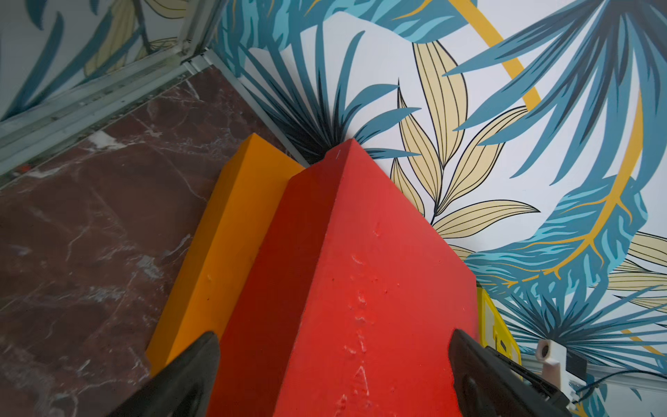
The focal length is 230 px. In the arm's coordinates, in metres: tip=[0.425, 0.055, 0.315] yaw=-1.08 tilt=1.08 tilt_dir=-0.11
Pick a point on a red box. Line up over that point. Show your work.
Red box: pixel (361, 271)
Where the gripper would land: (190, 318)
Gap right in the image ≈ 0.098 m
Gap up in the image ≈ 0.035 m
Image right, in the arm's axes = (cos(yaw), sin(yaw)) = (cos(-1.08), sin(-1.08)) = (0.471, -0.882)
Image up, in the arm's axes = (-sin(yaw), cos(yaw)) = (0.882, 0.471)
Move = gap right × image right + gap up × image up = 0.098 × (0.471, -0.882) + 0.035 × (0.882, 0.471) = (0.077, -0.070) m
New position = tip + move = (0.425, 0.055) + (0.077, -0.070) = (0.502, -0.015) m
Length of the move = √(0.077² + (-0.070)²) = 0.104 m
Lined up to begin with (within 0.02 m)? 0.104 ≥ 0.02, so no
